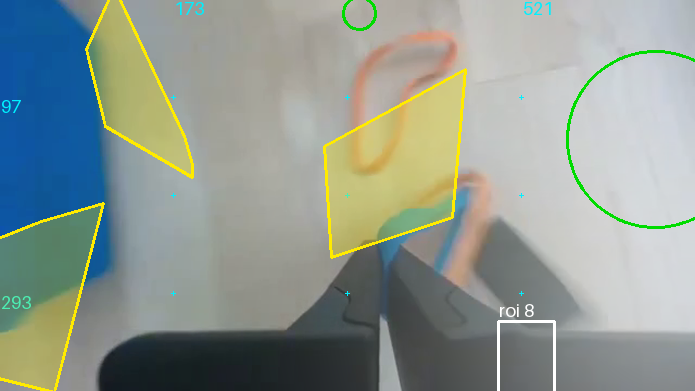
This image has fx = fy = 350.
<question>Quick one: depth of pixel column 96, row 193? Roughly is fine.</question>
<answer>17 centimeters.</answer>
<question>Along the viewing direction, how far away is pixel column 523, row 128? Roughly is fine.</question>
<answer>16 centimeters.</answer>
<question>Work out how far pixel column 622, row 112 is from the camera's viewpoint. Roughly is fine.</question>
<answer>16 centimeters.</answer>
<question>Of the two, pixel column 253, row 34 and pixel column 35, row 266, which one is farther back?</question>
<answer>Pixel column 253, row 34.</answer>
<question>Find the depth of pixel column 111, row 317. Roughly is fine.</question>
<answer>18 centimeters.</answer>
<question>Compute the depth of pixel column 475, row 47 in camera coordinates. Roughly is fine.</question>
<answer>17 centimeters.</answer>
